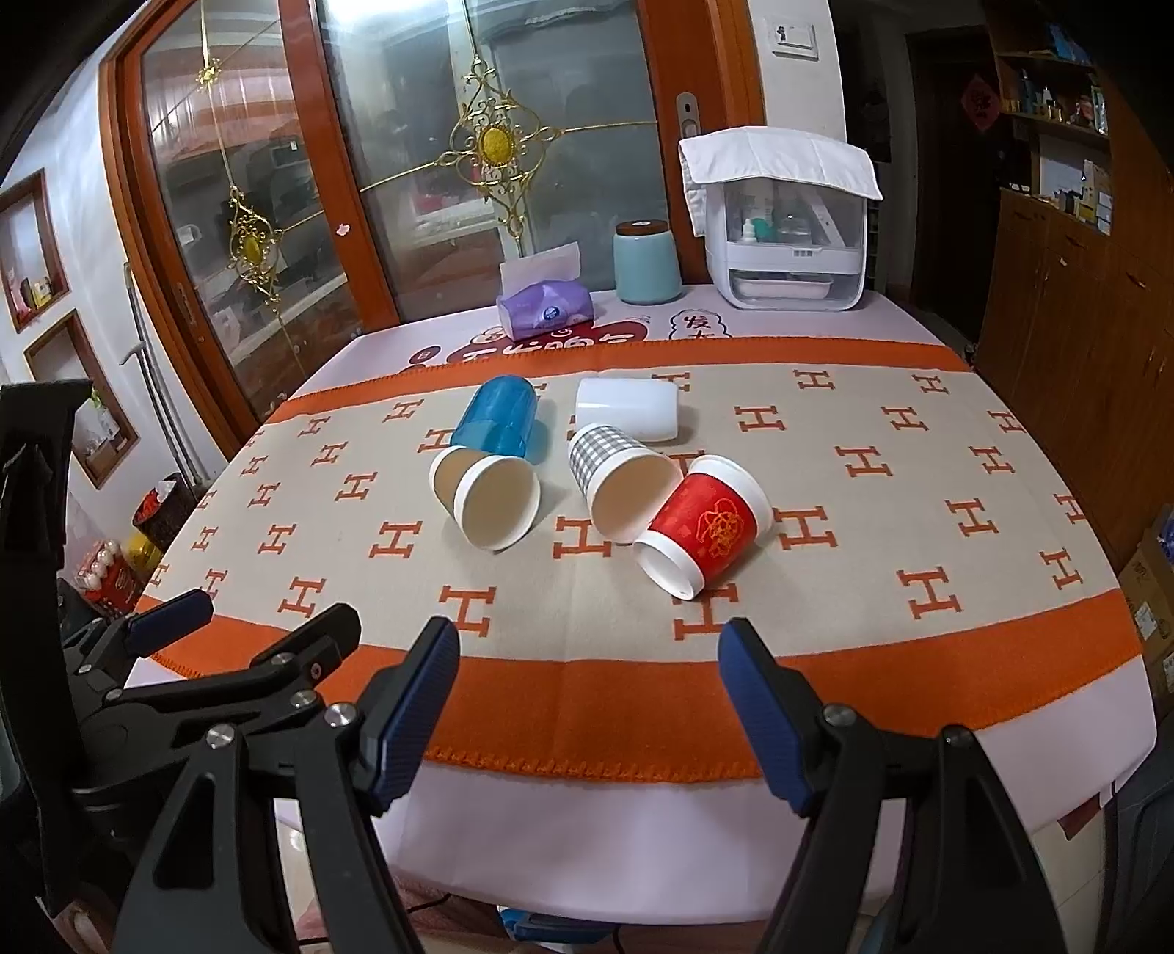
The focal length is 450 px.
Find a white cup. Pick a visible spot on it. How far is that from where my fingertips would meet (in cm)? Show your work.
Where the fingertips would meet: at (591, 628), depth ≈ 12.9 cm
White cup: at (628, 408), depth ≈ 38.5 cm
Ahead = object depth - fingertip depth = 38.5 - 12.9 = 25.6 cm
Right of the fingertips ≈ 3.4 cm
Down from the fingertips ≈ -12.1 cm
Distance = √(ahead² + right² + down²) = √(25.6² + 3.4² + (-12.1)²) = 28.5 cm
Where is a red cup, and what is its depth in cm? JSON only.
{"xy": [704, 525], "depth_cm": 26.5}
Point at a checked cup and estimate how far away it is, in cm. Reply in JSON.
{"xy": [621, 478], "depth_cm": 30.2}
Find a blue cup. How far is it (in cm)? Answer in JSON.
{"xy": [499, 418], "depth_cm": 38.7}
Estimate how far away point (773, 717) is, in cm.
8.0
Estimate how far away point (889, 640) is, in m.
0.237
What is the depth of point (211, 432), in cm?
107.7
